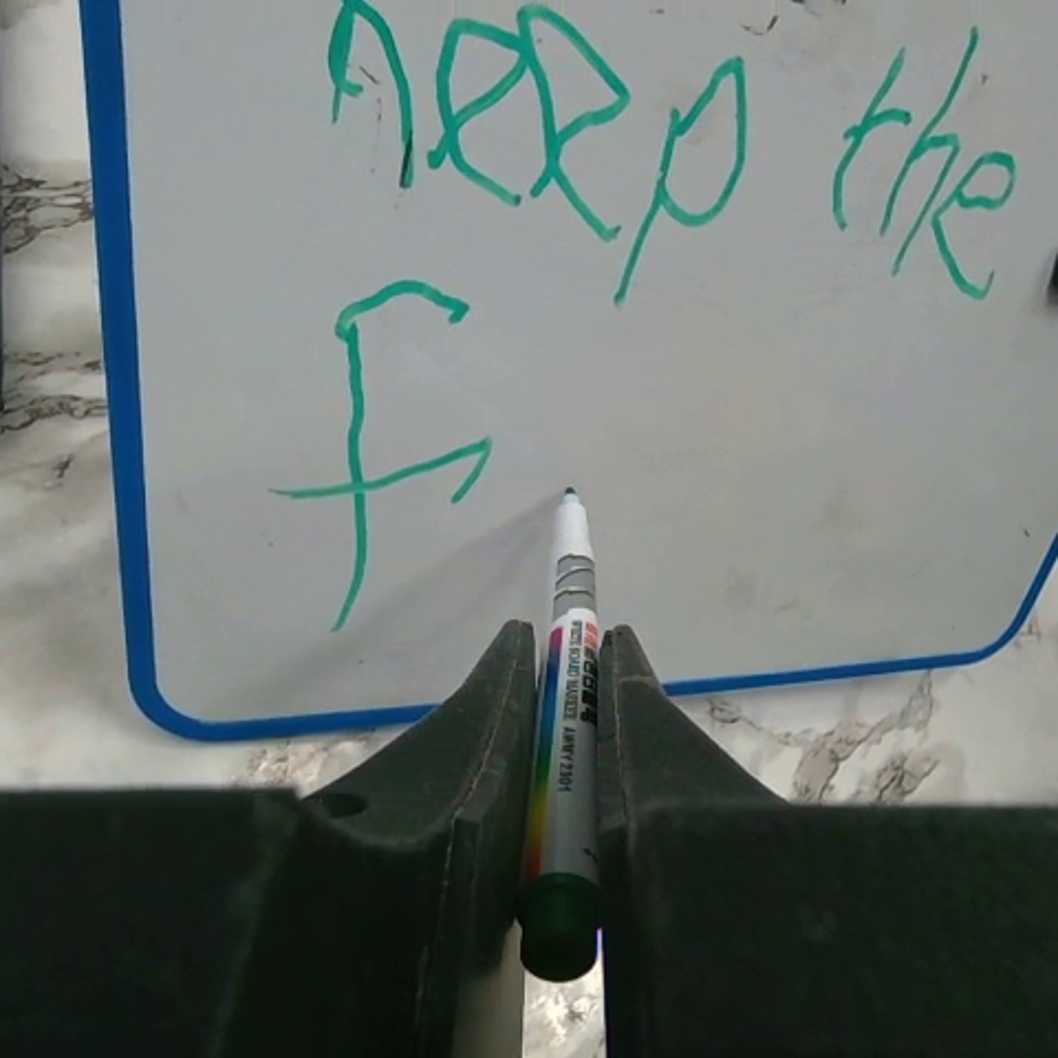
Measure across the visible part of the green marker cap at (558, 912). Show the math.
Actual size ≈ 1.1 cm
Opposite edges: (558, 873), (558, 981)
Apparent size = 981 - 873 = 108 px
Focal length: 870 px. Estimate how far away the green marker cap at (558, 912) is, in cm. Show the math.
Distance = focal length × actual size / apparent size = 870 × 1.1 / 108 = 8.9 cm
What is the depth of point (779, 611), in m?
0.273
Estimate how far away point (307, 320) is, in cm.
17.6
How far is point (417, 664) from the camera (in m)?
0.231
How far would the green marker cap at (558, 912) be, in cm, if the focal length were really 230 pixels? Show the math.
Distance = focal length × actual size / apparent size = 230 × 1.1 / 108 = 2.3 cm
